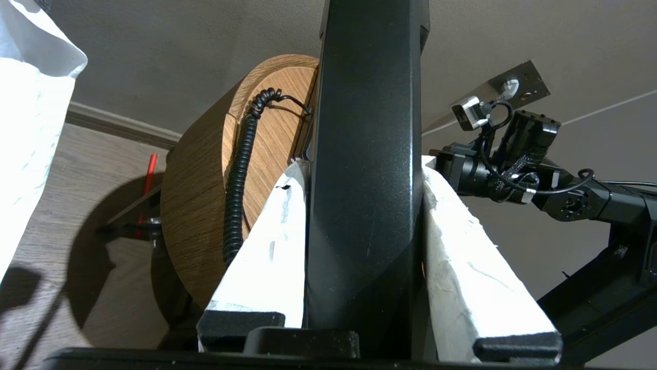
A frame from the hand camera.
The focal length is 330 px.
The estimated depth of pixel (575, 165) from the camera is 872 mm.
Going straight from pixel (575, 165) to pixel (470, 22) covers 540 mm.
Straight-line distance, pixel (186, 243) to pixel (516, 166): 416 mm.
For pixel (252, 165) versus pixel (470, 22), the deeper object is pixel (470, 22).
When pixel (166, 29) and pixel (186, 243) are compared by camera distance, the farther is pixel (166, 29).
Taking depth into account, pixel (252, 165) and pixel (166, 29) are 327 mm apart.
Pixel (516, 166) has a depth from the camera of 435 mm.
